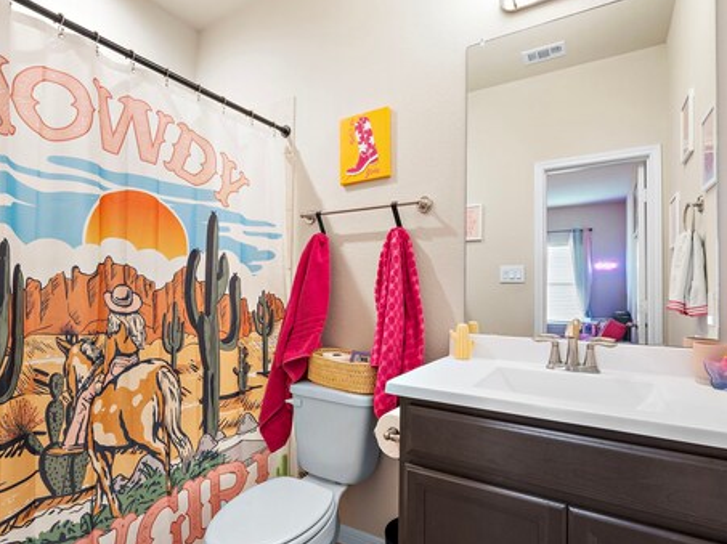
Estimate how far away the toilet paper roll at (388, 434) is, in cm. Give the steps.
Edges: (394, 408), (395, 459)
Physical span ≈ 17.0 cm
Span in the image = √((395 − 394)² + (459 − 408)²) = 51 px
Focal length ≈ 380 px
Depth = focal length × physical span ÷ span in the image = 380 × 17.0 ÷ 51 = 126.7 cm
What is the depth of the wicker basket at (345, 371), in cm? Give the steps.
Edges: (307, 366), (375, 375)
Physical span ≈ 27.5 cm
Span in the image = √((375 − 307)² + (375 − 366)²) = 69 px
Depth = focal length × physical span ÷ span in the image = 380 × 27.5 ÷ 69 = 151.4 cm
